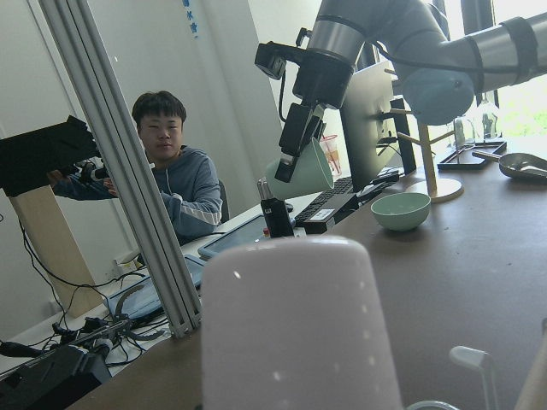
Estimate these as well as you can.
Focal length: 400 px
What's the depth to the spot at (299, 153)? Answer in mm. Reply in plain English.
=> Somewhere near 576 millimeters.
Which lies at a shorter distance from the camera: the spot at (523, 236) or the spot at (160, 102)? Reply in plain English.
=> That's the spot at (523, 236).
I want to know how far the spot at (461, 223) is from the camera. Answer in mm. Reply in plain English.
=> Around 864 millimeters.
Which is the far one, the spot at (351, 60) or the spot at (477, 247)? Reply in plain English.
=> Looks like the spot at (477, 247).
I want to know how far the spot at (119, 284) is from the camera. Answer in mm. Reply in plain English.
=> It's about 1293 millimeters away.
